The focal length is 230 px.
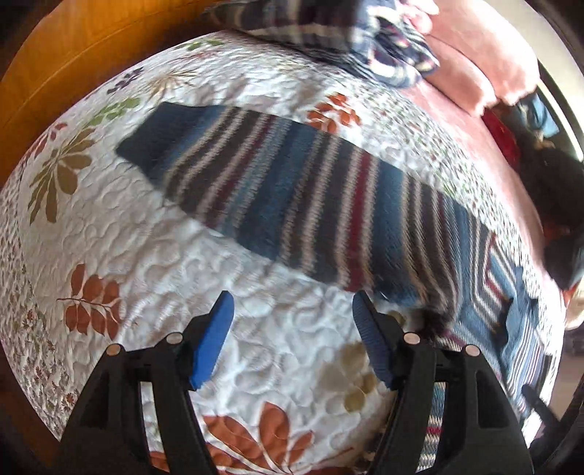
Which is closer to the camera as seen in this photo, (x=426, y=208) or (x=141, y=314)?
(x=141, y=314)

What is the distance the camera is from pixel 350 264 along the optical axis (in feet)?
0.582

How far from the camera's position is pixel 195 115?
20.5cm

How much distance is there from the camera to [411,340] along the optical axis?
0.072 m

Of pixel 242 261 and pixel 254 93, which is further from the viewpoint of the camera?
pixel 254 93

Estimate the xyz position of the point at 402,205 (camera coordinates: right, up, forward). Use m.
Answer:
(0.113, 0.037, 0.213)

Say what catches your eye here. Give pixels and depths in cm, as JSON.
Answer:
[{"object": "leaf-patterned quilt", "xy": [120, 234], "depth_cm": 15.1}]

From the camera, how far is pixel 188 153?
18.3 centimetres

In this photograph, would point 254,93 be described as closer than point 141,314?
No

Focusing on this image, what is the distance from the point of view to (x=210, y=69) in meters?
0.240

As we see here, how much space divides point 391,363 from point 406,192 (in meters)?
0.202

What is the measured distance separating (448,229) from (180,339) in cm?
26.5

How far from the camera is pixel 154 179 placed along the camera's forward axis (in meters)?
0.171

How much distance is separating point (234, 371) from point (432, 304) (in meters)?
0.172

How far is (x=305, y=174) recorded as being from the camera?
0.198 metres

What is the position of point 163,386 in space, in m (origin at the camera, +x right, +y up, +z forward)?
(-0.040, -0.045, 0.050)

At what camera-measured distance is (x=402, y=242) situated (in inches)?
7.65

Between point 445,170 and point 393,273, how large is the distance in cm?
20.9
